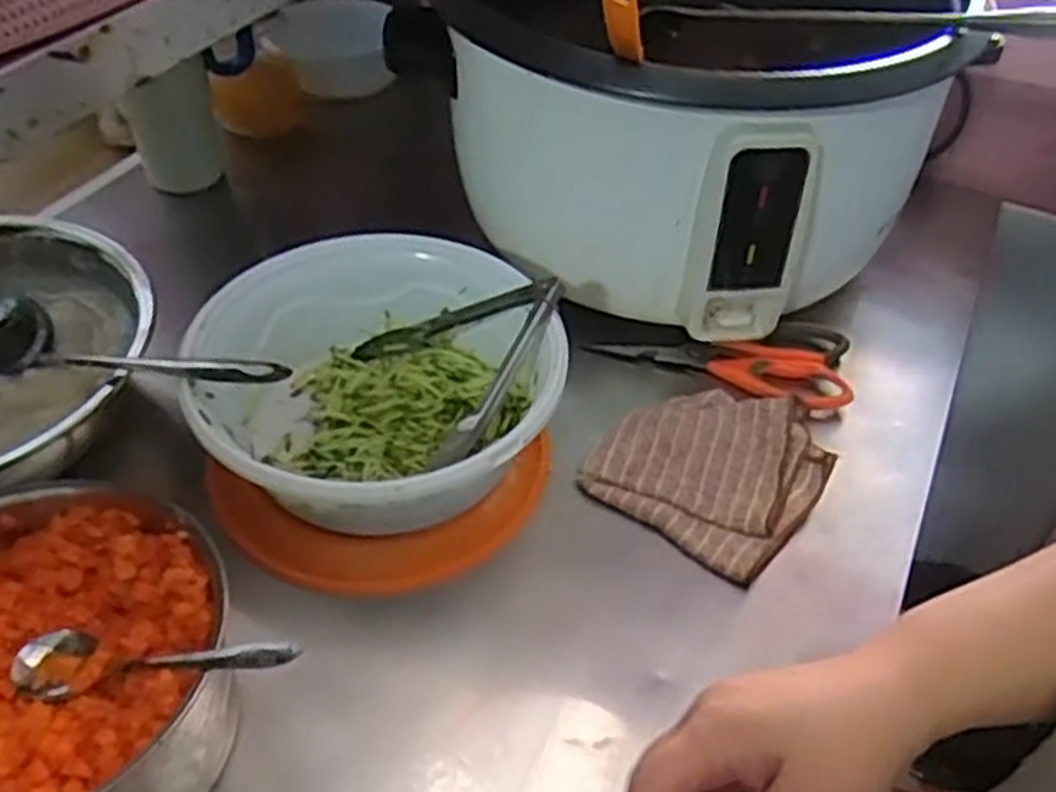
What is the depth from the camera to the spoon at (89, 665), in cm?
44.2
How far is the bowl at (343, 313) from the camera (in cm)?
63.3
